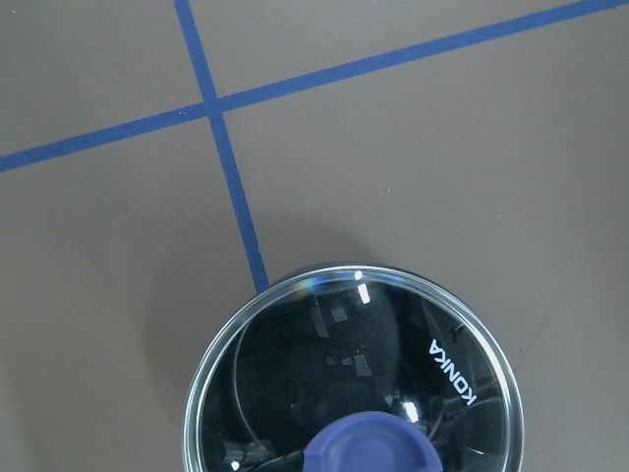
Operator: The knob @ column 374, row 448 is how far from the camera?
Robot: 18.4 cm
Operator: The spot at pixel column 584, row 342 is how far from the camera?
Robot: 32.8 cm
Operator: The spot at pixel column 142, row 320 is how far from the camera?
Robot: 31.9 cm
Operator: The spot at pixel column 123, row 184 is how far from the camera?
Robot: 31.6 cm
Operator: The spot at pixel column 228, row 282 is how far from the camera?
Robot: 32.0 cm
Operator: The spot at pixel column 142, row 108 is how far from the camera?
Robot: 31.5 cm
